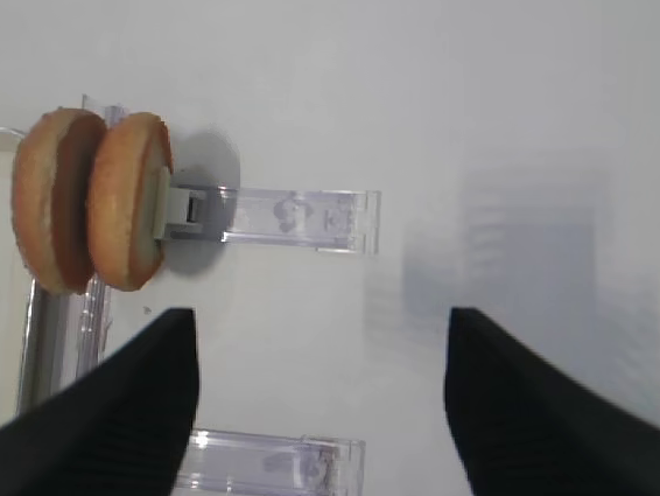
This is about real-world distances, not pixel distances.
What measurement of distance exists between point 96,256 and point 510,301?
9.00 inches

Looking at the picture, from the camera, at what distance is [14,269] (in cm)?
36.1

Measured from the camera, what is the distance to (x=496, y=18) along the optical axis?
1.129ft

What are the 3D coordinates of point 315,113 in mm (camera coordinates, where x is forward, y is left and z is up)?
(350, 9, 83)

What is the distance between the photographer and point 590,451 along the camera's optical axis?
6.9 centimetres

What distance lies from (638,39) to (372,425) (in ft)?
0.910

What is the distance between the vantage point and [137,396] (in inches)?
3.46

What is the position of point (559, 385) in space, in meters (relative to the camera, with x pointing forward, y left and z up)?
(0.088, -0.035, -0.021)

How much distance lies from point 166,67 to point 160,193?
108 millimetres

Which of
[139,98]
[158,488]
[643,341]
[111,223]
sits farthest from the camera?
[139,98]

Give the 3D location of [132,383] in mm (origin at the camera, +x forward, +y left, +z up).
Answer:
(88, 30, -21)

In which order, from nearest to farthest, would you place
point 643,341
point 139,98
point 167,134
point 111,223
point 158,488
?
point 158,488 → point 111,223 → point 167,134 → point 643,341 → point 139,98

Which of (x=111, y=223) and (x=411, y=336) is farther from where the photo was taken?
(x=411, y=336)

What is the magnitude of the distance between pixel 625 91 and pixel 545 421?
319 millimetres

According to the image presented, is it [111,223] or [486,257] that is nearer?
[111,223]

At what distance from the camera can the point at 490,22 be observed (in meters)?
0.344

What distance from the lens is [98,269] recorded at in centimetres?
27.3

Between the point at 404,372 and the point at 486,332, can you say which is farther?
the point at 404,372

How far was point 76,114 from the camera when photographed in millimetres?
270

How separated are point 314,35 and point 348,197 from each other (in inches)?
4.11

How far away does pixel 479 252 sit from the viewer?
0.340 metres

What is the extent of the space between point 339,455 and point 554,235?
18.1cm

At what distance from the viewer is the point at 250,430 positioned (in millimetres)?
347
